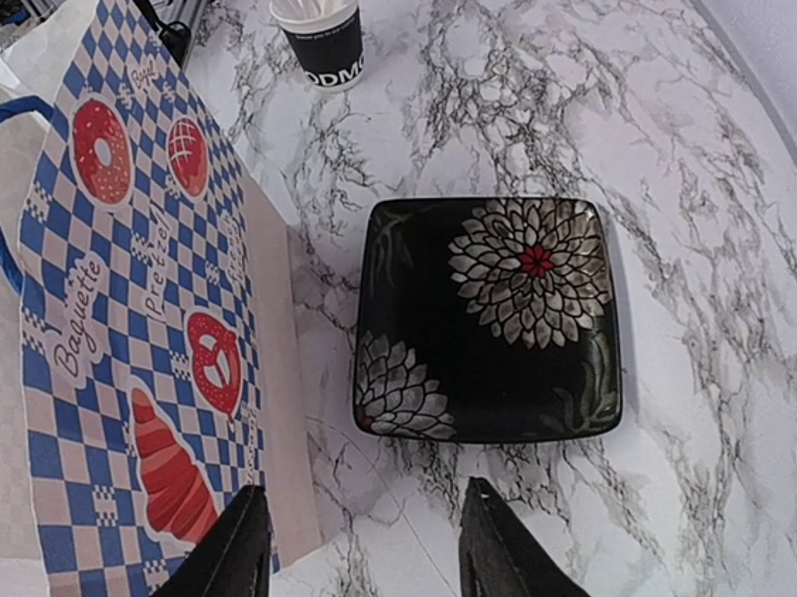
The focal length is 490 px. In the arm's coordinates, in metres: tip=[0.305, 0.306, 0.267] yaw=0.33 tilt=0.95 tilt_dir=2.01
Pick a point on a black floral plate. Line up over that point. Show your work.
Black floral plate: pixel (489, 343)
Spot straight below the gripper: (415, 500)
Gap right in the picture: about 0.060 m
Gap up in the picture: about 0.113 m
Picture right, in the arm's axes = (cos(yaw), sin(yaw)) = (cos(0.33), sin(0.33)) = (0.946, 0.324)
Picture up, in the arm's axes = (-sin(yaw), cos(yaw)) = (-0.324, 0.946)
Move = gap right * picture right + gap up * picture up = 0.060 * (0.946, 0.324) + 0.113 * (-0.324, 0.946) = (0.020, 0.126) m
New position = tip + move = (0.305, 0.306) + (0.020, 0.126) = (0.325, 0.432) m
Length of the move = sqrt(0.020^2 + 0.126^2) = 0.128 m
Lined up before moving (within 0.02 m)? 0.128 >= 0.02, so no
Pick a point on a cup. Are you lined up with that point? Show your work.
Cup: pixel (329, 48)
Spot straight below the gripper: (415, 500)
Gap right in the picture: about -0.057 m
Gap up in the picture: about 0.394 m
Picture right, in the arm's axes = (cos(yaw), sin(yaw)) = (cos(0.33), sin(0.33)) = (0.946, 0.324)
Picture up, in the arm's axes = (-sin(yaw), cos(yaw)) = (-0.324, 0.946)
Move = gap right * picture right + gap up * picture up = -0.057 * (0.946, 0.324) + 0.394 * (-0.324, 0.946) = (-0.182, 0.354) m
New position = tip + move = (0.305, 0.306) + (-0.182, 0.354) = (0.123, 0.660) m
Length of the move = sqrt((-0.182)^2 + 0.354^2) = 0.398 m
Lined up (within 0.02 m)? 0.398 >= 0.02, so no
